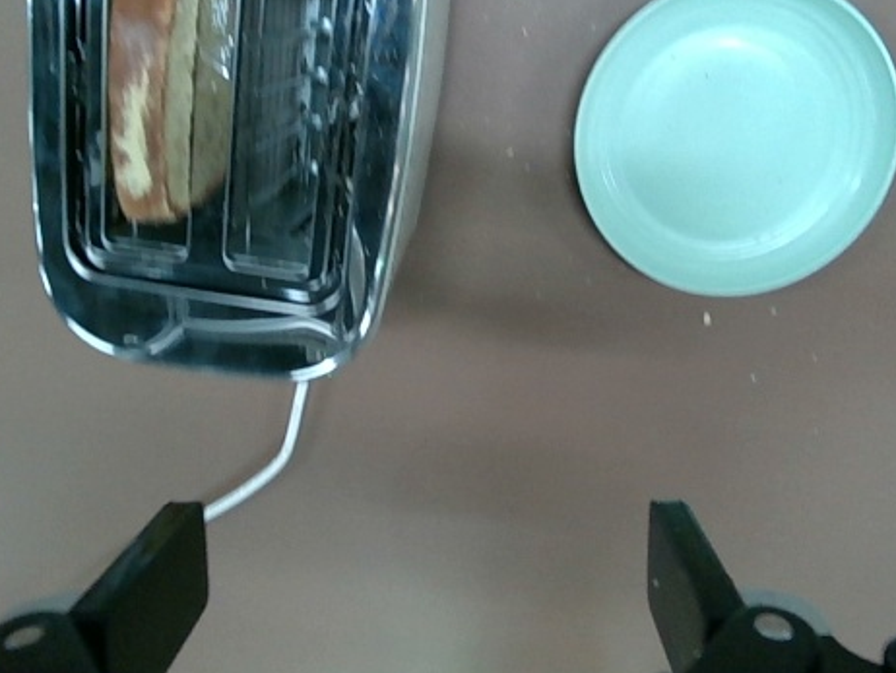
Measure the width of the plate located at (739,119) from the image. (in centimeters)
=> 19.9 cm
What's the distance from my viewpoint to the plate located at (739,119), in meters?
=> 0.471 m
